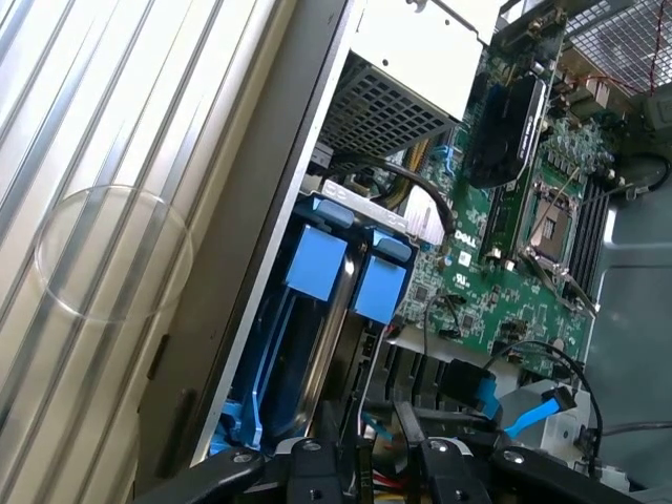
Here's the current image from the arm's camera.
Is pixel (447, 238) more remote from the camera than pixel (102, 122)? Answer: yep
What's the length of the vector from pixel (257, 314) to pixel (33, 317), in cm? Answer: 17.0 cm
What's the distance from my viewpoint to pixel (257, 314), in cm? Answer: 18.9 cm
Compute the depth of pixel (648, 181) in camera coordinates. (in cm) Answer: 44.6 cm
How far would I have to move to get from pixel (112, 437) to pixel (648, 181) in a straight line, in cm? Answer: 55.9 cm
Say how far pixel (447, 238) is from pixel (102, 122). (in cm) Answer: 28.4 cm
